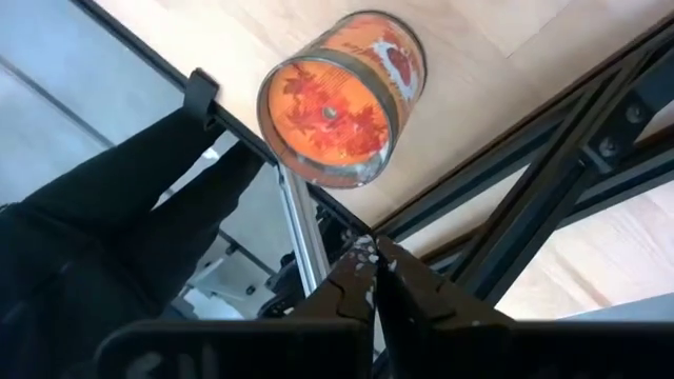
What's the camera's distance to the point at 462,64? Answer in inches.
Around 8.5in

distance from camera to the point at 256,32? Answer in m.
Around 0.258m

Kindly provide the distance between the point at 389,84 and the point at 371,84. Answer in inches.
Around 0.5in

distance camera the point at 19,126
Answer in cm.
Around 235.6cm

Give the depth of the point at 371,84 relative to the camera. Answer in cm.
Around 15.6cm

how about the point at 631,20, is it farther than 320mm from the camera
No

